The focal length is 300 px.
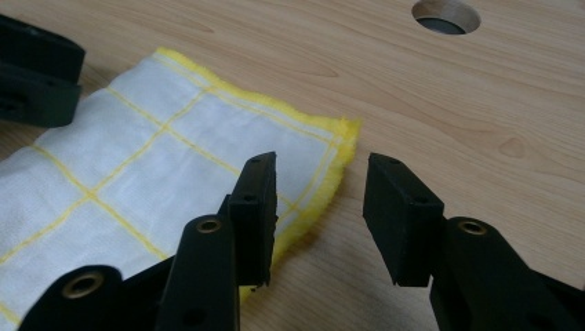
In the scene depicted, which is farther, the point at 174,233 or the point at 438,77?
the point at 438,77

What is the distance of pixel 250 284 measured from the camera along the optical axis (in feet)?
0.255

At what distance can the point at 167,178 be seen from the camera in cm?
14.9

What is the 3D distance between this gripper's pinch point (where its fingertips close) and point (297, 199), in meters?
0.020

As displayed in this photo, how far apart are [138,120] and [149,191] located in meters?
0.043

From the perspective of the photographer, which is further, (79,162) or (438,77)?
(438,77)

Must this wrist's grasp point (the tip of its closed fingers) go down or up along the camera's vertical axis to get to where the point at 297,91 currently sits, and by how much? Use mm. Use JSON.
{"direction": "up", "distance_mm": 51}

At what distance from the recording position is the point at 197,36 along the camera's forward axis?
8.40 inches

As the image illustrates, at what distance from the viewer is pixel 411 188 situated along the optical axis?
0.078 meters

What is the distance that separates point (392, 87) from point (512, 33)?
0.111 metres

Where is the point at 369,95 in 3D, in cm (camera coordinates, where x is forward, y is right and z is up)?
(18.0, 4.6, 4.2)

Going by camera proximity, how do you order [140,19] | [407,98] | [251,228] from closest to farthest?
1. [251,228]
2. [407,98]
3. [140,19]

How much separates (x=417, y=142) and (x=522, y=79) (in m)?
0.092

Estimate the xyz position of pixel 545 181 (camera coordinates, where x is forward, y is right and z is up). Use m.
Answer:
(0.148, 0.126, -0.008)

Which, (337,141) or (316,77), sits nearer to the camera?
(337,141)

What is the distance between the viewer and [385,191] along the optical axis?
0.086 meters

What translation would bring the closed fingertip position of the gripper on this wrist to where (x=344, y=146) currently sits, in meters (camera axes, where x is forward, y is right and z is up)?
(0.036, 0.017, 0.016)

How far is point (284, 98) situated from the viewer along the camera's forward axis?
179mm

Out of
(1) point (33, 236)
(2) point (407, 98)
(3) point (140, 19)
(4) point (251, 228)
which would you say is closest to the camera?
(4) point (251, 228)

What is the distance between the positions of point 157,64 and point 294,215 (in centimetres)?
13.0

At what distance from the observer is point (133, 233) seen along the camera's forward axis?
133 mm

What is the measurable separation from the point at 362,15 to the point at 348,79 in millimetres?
73

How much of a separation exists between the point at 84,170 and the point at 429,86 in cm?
19.7

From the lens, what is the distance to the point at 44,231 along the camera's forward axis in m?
0.131

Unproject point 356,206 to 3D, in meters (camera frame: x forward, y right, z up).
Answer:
(0.141, 0.030, -0.019)

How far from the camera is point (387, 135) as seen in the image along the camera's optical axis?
163 millimetres

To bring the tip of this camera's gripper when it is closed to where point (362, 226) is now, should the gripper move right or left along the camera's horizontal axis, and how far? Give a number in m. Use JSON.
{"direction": "right", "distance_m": 0.023}
